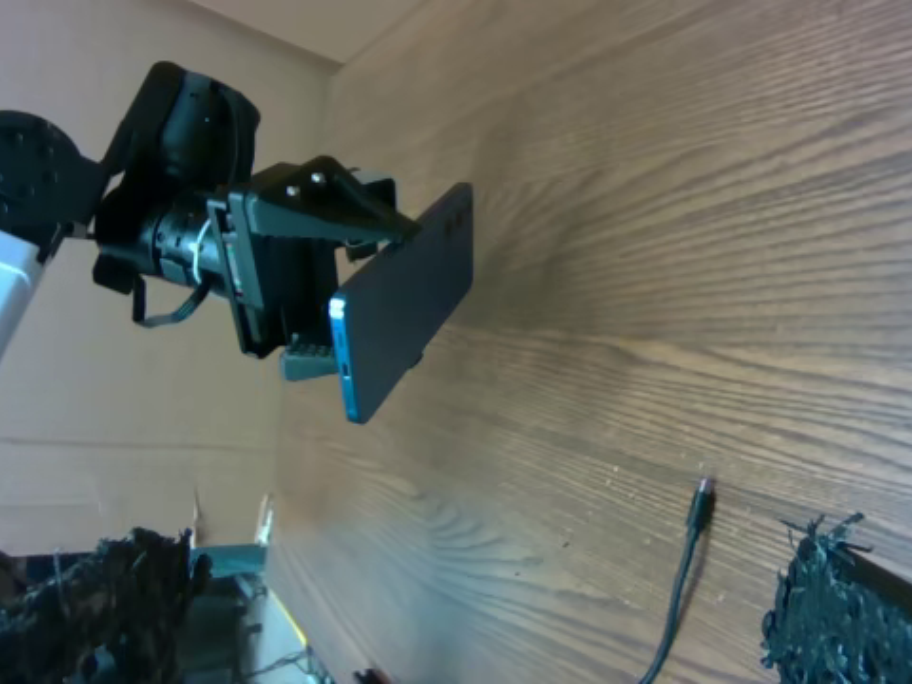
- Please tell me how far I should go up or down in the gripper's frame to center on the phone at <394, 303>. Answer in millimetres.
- Move 42mm down.
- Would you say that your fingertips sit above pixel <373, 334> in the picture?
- No.
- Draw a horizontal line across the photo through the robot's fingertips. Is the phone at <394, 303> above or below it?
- The phone at <394, 303> appears above the robot's fingertips in the photo.
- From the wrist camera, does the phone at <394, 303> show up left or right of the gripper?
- I'm going with left.
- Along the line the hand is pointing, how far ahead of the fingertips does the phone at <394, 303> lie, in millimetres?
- 220mm in the pointing direction.
